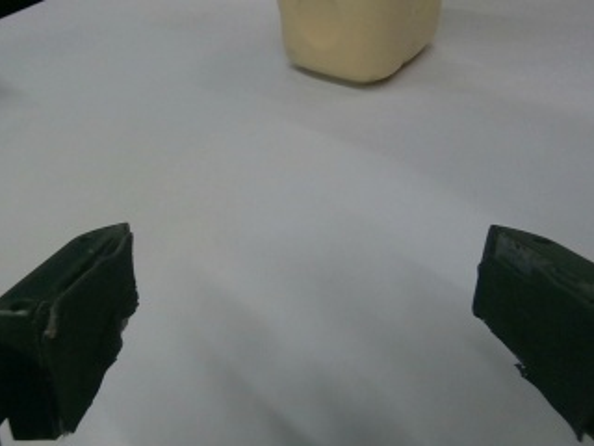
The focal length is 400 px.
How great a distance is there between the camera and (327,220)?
18.3 centimetres

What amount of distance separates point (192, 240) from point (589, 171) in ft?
0.59

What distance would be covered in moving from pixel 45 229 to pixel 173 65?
0.17 m

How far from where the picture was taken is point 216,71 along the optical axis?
0.961ft

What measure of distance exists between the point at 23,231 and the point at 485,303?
0.21 meters

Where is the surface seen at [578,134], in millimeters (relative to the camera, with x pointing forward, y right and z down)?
(203, 134, -42)

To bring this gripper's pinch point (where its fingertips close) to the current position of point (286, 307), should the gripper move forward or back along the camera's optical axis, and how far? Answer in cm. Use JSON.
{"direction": "forward", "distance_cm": 4.3}

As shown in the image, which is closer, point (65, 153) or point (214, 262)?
point (214, 262)

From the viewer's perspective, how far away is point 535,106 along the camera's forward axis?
0.22 m

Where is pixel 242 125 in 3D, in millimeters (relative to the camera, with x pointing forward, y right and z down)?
(242, -33, -59)

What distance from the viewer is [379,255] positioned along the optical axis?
0.17 m

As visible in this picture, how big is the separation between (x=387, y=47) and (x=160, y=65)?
7.10 inches

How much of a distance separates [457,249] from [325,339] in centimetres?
6.5

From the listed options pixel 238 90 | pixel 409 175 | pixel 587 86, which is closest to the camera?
pixel 409 175

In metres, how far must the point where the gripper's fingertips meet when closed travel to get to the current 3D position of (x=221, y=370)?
0.06

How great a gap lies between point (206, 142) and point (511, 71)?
18.4 centimetres

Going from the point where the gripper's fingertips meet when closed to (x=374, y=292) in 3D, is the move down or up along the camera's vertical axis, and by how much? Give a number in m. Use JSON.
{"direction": "down", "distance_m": 0.020}

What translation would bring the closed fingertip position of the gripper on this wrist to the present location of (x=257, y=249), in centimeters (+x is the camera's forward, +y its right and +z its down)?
(6.3, -1.7, 0.5)

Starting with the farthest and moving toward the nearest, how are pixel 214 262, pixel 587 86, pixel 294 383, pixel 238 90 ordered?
1. pixel 238 90
2. pixel 587 86
3. pixel 214 262
4. pixel 294 383

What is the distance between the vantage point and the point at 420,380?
133 millimetres

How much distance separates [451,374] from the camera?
133 millimetres

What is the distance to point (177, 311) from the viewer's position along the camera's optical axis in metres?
0.16

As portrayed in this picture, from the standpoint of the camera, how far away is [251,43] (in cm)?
31.8

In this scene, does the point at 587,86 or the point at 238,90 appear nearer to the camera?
the point at 587,86

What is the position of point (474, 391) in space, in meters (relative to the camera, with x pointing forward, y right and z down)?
(0.129, 0.054, 0.052)

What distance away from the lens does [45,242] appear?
19.3 cm

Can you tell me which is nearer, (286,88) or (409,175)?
(409,175)
